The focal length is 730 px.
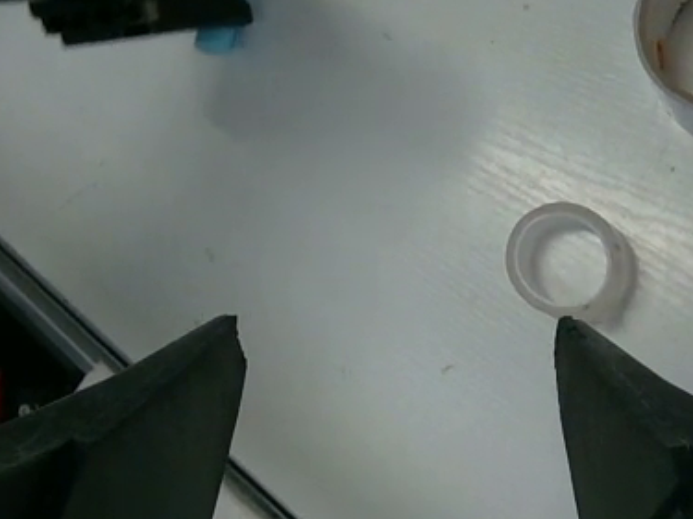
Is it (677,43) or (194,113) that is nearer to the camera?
(677,43)

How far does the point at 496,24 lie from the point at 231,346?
262 millimetres

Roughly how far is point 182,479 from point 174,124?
37.3 cm

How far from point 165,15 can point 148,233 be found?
14.3cm

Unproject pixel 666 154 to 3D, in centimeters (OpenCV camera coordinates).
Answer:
(13.7, -4.5, 29.7)

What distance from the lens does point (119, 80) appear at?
0.49 metres

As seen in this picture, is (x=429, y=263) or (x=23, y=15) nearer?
(x=429, y=263)

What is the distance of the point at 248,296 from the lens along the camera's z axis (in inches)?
16.19

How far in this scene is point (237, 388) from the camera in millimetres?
149

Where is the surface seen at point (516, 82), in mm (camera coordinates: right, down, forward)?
(82, -85, 340)

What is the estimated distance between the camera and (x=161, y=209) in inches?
17.99

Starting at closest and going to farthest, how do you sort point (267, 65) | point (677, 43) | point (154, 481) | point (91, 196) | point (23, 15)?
point (154, 481)
point (677, 43)
point (267, 65)
point (91, 196)
point (23, 15)

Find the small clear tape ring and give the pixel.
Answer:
(570, 261)

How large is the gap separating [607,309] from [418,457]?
0.11 metres

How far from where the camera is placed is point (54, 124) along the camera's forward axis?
525 millimetres

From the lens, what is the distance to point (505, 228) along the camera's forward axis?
0.34 metres

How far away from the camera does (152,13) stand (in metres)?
0.35

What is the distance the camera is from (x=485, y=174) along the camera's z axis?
0.34 meters
